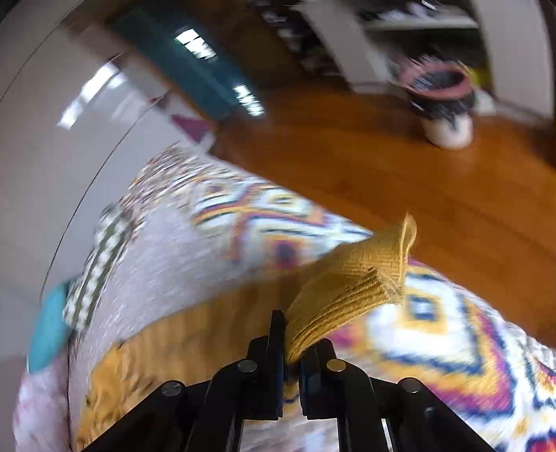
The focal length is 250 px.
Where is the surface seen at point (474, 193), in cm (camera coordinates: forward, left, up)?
(72.2, -76.6, 15.3)

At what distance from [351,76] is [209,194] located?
1.38 m

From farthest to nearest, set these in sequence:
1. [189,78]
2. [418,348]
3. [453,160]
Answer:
[189,78] > [453,160] > [418,348]

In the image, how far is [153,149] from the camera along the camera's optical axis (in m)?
1.84

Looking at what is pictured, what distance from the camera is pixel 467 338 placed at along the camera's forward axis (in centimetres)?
12.4

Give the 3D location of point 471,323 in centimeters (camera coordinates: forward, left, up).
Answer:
(13.0, -14.7, -7.0)

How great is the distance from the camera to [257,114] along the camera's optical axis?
2329 mm

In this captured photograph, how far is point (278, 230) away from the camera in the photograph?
0.29 metres

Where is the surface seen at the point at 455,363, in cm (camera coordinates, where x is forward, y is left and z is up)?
(11.6, -12.6, -9.3)

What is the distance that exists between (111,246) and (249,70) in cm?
268.8

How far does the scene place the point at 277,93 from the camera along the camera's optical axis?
2.40 metres

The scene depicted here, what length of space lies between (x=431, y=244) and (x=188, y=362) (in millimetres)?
827

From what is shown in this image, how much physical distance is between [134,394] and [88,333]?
19.87 inches

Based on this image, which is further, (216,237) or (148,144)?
(148,144)

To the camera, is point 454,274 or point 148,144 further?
point 148,144

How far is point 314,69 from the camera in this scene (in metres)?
1.91

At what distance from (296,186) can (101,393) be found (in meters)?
1.24

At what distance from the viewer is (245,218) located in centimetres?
33.9

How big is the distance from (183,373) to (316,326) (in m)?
0.23

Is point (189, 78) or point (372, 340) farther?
point (189, 78)

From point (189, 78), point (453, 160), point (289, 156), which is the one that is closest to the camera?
point (453, 160)

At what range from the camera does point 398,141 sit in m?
1.10

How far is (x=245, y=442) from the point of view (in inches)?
5.90
